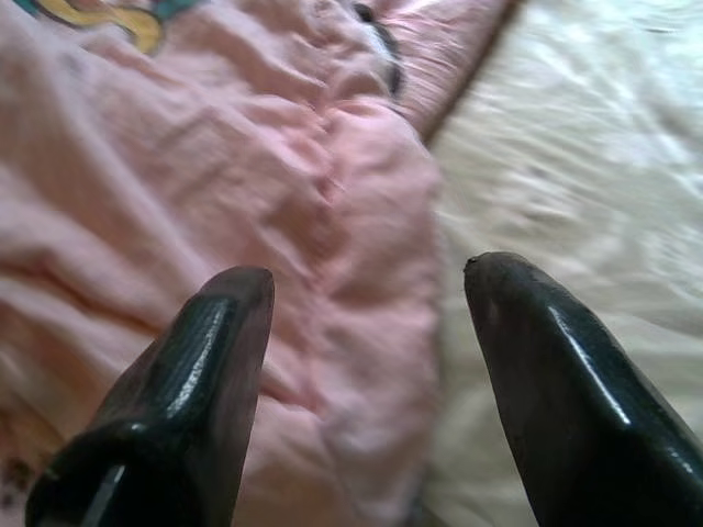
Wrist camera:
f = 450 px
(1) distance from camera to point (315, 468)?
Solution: Approx. 137 mm
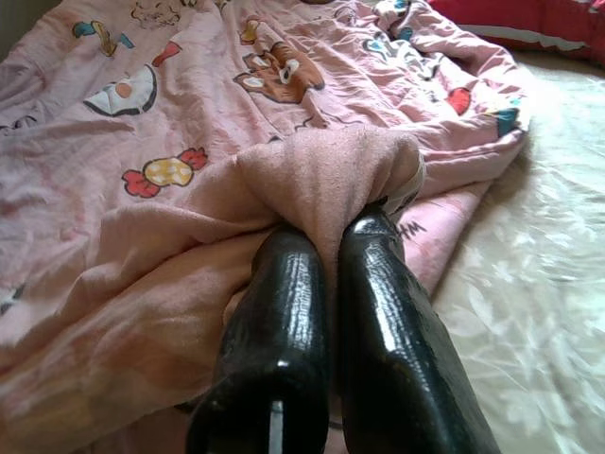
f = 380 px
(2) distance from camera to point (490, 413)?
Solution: Approx. 321 mm
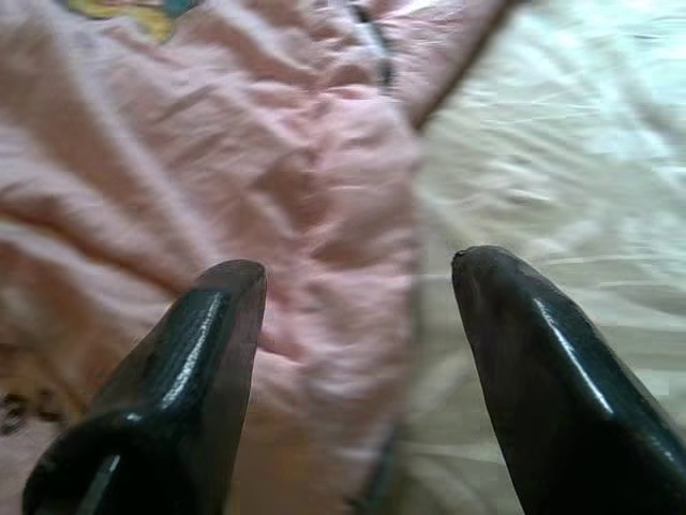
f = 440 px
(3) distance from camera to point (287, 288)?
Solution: Approx. 146 mm
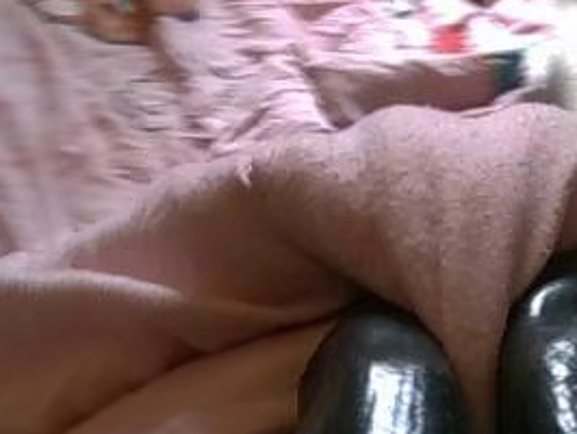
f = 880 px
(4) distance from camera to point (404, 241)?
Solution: Approx. 81 mm
